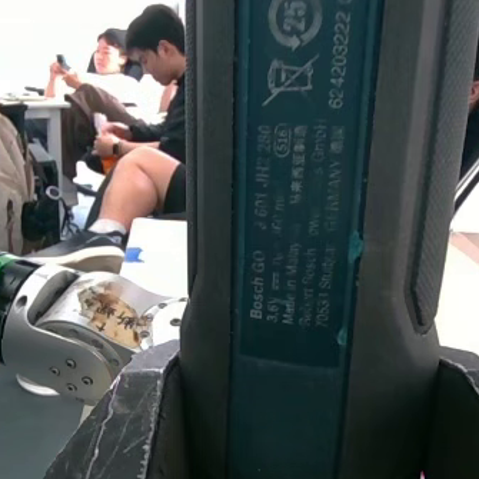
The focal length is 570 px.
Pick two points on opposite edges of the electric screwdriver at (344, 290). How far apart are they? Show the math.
Real size: about 3.1 cm
Endpoints: (190, 288), (437, 292)
Size in the image = sqrt((437 - 190)^2 + (292 - 288)^2) = 247 px
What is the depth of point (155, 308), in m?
0.278
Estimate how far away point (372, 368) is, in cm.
7.1
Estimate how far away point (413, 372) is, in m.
0.074
